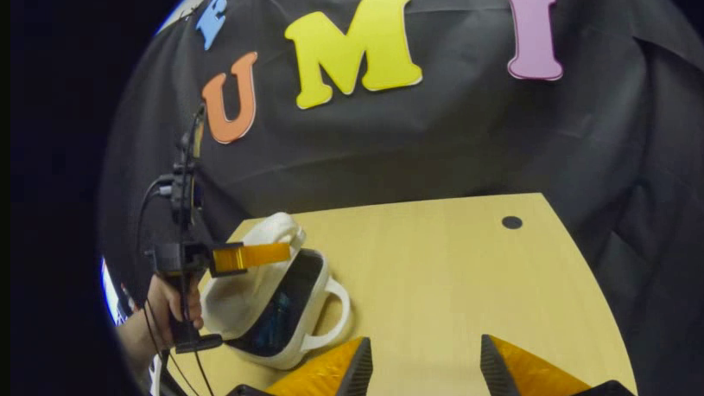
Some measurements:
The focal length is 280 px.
Q1. Next: pixel [252, 380] or pixel [307, 249], which is closer to the camera?
1) pixel [252, 380]
2) pixel [307, 249]
A1. 1

Q2. Can you measure pixel [629, 207] to pixel [447, 140]?
1) 34 cm
2) 72 cm
A2. 2

Q3. depth of pixel [629, 207]
1) 134 cm
2) 57 cm
3) 37 cm
4) 88 cm
A3. 2

Q4. Camera-to-pixel [627, 281] range?
1) 26 cm
2) 6 cm
3) 12 cm
4) 57 cm
A4. 4

Q5. does pixel [372, 300] exceed 100 cm in distance from the camera
1) No
2) Yes
A5. 1

Q6. Give the depth of pixel [268, 188] relative to the camera.
1) 95 cm
2) 180 cm
A6. 1

Q7. Q: distance between pixel [268, 188] and pixel [627, 281]?
1) 236 cm
2) 394 cm
3) 84 cm
4) 141 cm
A7. 4

Q8. Measure how far pixel [307, 249] and pixel [372, 300] are from each other.
1) 20 cm
2) 38 cm
3) 73 cm
4) 10 cm
A8. 1

